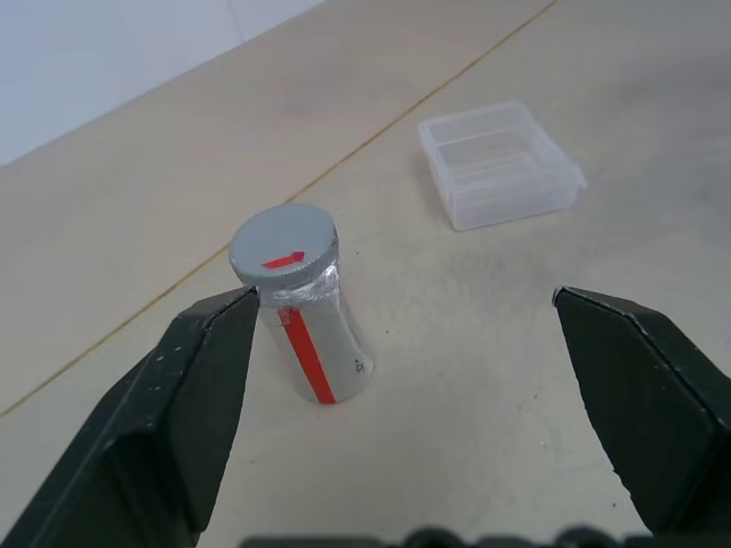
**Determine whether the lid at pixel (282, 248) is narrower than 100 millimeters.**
Yes.

